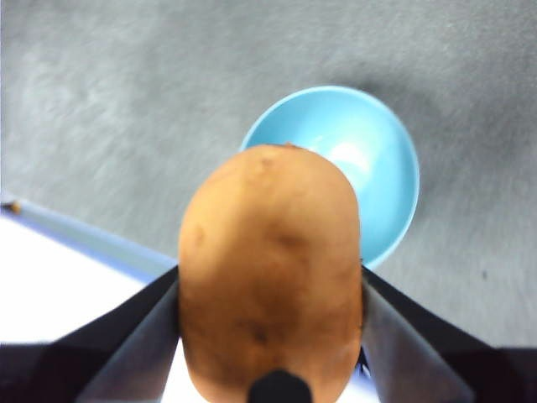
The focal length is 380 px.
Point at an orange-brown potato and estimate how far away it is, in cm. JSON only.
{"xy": [268, 269], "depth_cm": 9.2}
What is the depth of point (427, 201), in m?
0.265
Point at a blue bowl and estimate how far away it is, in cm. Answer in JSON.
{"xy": [382, 168], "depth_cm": 25.8}
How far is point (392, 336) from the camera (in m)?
0.102
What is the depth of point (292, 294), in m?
0.092
